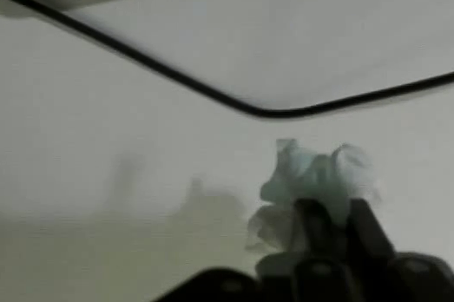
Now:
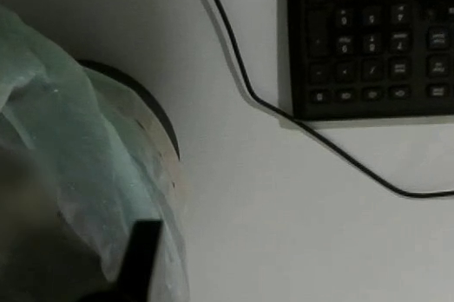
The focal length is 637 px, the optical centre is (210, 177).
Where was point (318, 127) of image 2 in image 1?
[63, 3]
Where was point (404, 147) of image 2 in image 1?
[245, 21]
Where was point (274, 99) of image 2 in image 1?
out of view
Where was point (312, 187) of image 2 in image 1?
[92, 124]
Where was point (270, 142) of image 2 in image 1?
out of view
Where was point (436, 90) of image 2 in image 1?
out of view
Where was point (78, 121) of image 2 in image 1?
out of view
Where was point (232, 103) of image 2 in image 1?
out of view
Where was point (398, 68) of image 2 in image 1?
out of view
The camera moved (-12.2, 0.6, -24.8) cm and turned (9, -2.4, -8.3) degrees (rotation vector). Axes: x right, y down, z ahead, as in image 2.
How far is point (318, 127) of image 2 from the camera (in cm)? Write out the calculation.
In image 1: (63, 3)
Lens distortion: small
With the camera's turn undone = (63, 3) rotated by (-9, 2.4, 8.3) degrees = (113, 91)
Disparity in x = 113 − 318 = -205 px
Pixels from centre = 113 − 210 = -97 px
Depth = (focal length × move right − pixels from centre × move ahead) ÷ disparity = (637 × (-12.2) − (-97) × (-24.8)) ÷ (-205) = (-7771.4 − 2405.6) ÷ (-205) = -10177 ÷ (-205) = 49.6 cm
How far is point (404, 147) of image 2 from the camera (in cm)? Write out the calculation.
In image 1: (245, 21)
Lens distortion: small
With the camera's turn undone = (245, 21) rotated by (-9, 2.4, 8.3) degrees = (285, 132)
Disparity in x = 285 − 404 = -119 px
Pixels from centre = 285 − 210 = 75 px
Depth = (focal length × move right − pixels from centre × move ahead) ÷ disparity = (637 × (-12.2) − 75 × (-24.8)) ÷ (-119) = (-7771.4 − (-1860)) ÷ (-119) = -5911.4 ÷ (-119) = 49.7 cm
